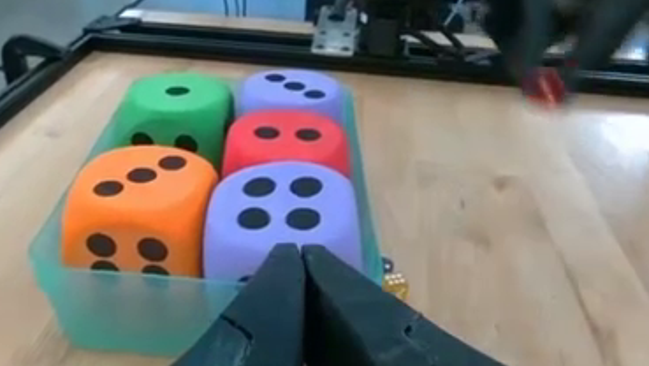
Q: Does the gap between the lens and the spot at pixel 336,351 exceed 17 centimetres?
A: no
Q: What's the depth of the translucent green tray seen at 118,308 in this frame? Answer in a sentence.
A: The distance between the lens and the translucent green tray seen at 118,308 is 29.2 centimetres.
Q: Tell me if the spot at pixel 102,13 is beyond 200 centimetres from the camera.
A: yes
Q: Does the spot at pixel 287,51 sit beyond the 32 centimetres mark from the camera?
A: yes
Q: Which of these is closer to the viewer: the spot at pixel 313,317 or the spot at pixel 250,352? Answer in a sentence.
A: For the spot at pixel 313,317 versus the spot at pixel 250,352, closer to the camera is the spot at pixel 250,352.
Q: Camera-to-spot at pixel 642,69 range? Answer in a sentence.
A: The z-distance from the camera to the spot at pixel 642,69 is 70.9 centimetres.
